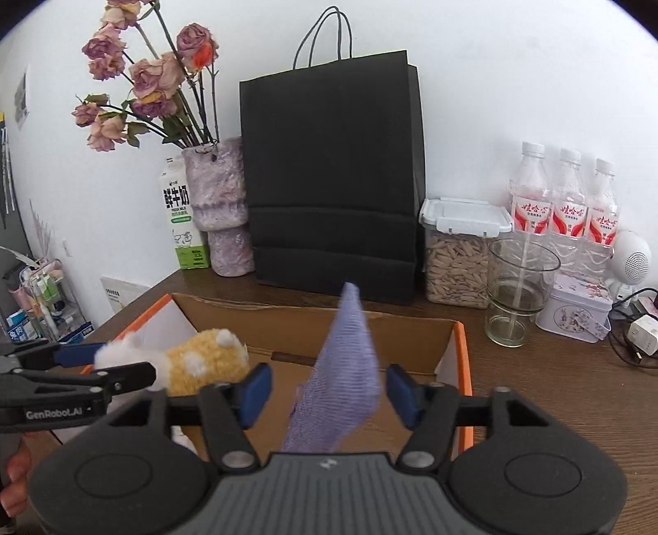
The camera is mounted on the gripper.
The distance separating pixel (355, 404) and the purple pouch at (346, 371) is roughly 14 mm.
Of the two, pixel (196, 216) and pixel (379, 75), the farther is pixel (196, 216).
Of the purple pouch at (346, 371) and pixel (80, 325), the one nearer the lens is the purple pouch at (346, 371).
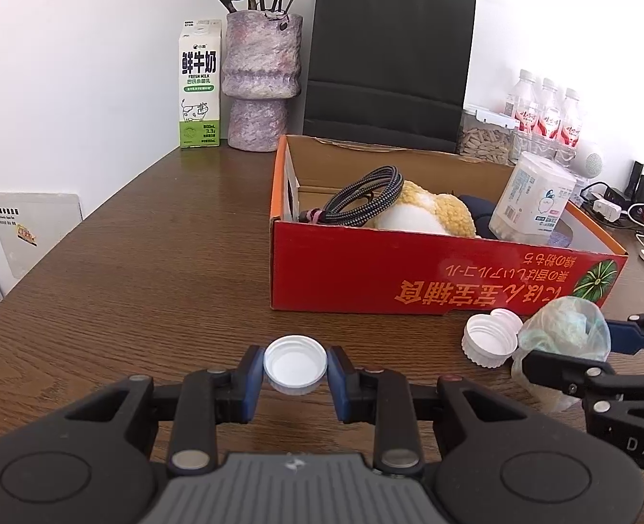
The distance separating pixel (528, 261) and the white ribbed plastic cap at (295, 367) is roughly 197 mm.
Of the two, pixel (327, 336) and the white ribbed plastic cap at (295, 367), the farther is pixel (327, 336).
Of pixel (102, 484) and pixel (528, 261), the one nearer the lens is pixel (102, 484).
